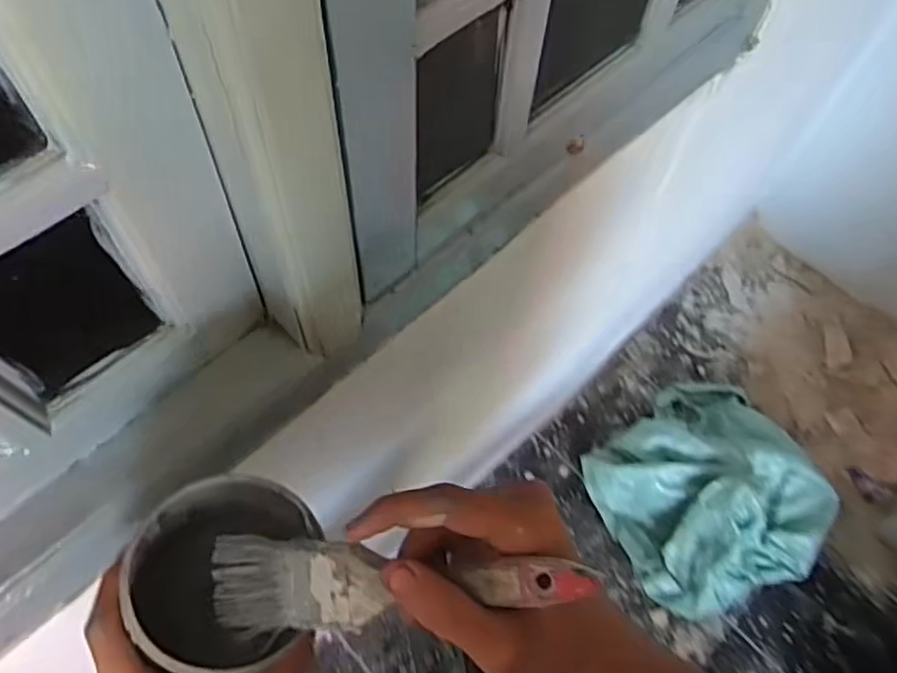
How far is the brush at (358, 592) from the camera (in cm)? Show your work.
Edge pixels: (214, 585), (600, 585)
Real size across the line of sight ≈ 17.3 cm
Size in the image = 600 − 214 = 386 px
Focal length ≈ 670 px
Depth = focal length × real size ÷ size in the image = 670 × 17.3 ÷ 386 = 30.0 cm
